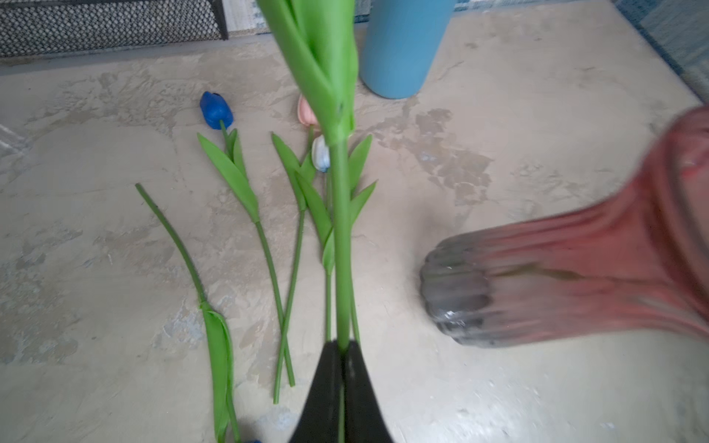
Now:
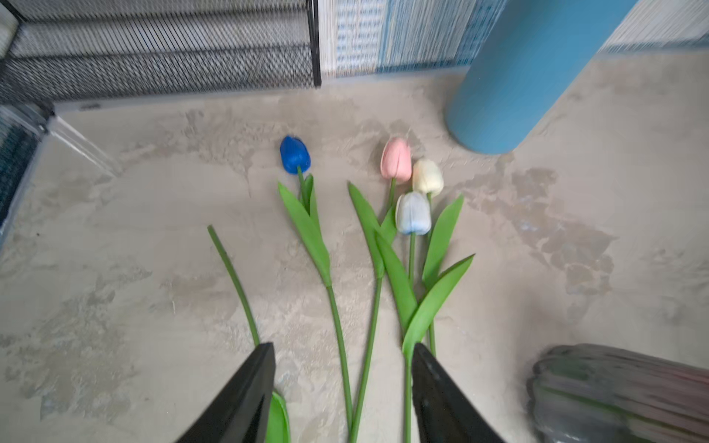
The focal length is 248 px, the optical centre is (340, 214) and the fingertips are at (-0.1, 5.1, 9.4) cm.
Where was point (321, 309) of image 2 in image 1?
[253, 243]
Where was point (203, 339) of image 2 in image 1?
[143, 282]
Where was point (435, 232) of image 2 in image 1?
[348, 168]
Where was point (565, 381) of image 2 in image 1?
[443, 262]
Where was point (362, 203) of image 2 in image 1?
[285, 150]
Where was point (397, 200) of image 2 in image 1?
[313, 144]
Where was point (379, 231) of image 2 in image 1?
[299, 172]
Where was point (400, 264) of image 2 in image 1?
[319, 197]
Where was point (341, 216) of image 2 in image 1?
[266, 163]
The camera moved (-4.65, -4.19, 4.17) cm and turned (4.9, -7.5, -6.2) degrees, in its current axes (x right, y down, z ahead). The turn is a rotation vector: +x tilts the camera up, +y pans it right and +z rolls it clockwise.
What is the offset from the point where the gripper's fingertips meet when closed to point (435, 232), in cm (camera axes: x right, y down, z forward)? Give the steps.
Same point in image 1: (348, 168)
Lens distortion: small
With the camera's turn undone = (348, 168) rotated by (-4.9, 7.5, 6.2) degrees = (384, 192)
Disparity in x = 384 - 435 = -51 px
Pixels from centre = 384 - 340 = 44 px
Depth = (focal length * move right - pixels from centre * move ahead) / disparity = (248 * (-4.65) - 44 * 4.17) / (-51) = (-1153.2 - 183.48) / (-51) = -1336.68 / (-51) = 26.2 cm
Right of the camera = (x - centre x) * depth / focal length = (435 - 340) * 26.2 / 248 = 10.0 cm
Down from the camera = (y - centre y) * depth / focal length = (232 - 214) * 26.2 / 248 = 1.9 cm
Offset = (right, down, depth) - fingertips = (10.0, 1.9, 26.2) - (-0.1, 5.1, 9.4) = (10.1, -3.2, 16.8) cm
Between the fingers? no
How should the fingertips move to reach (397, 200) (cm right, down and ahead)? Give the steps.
Same point in image 1: (313, 144)
Lens distortion: small
With the camera's turn undone = (313, 144) rotated by (-4.9, 7.5, 6.2) degrees = (352, 166)
Disparity in x = 352 - 397 = -45 px
Pixels from centre = 352 - 340 = 12 px
Depth = (focal length * move right - pixels from centre * move ahead) / disparity = (248 * (-4.65) - 12 * 4.17) / (-45) = (-1153.2 - 50.04) / (-45) = -1203.24 / (-45) = 26.7 cm
Right of the camera = (x - centre x) * depth / focal length = (397 - 340) * 26.7 / 248 = 6.1 cm
Down from the camera = (y - centre y) * depth / focal length = (200 - 214) * 26.7 / 248 = -1.5 cm
Offset = (right, down, depth) - fingertips = (6.1, -1.5, 26.7) - (-0.1, 5.1, 9.4) = (6.2, -6.6, 17.3) cm
Between the fingers? no
